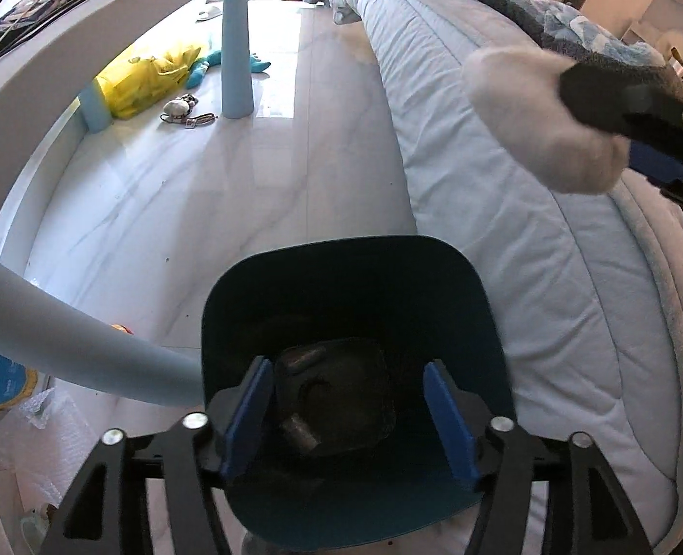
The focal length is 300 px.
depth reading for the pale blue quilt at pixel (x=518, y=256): 205 millimeters.
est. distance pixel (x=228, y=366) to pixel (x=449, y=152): 305 millimeters.
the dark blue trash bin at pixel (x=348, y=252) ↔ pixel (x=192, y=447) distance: 194 millimeters.
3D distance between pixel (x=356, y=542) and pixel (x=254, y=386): 148 millimeters.
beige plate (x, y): No beige plate visible.
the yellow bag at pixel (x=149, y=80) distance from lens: 578 millimeters.
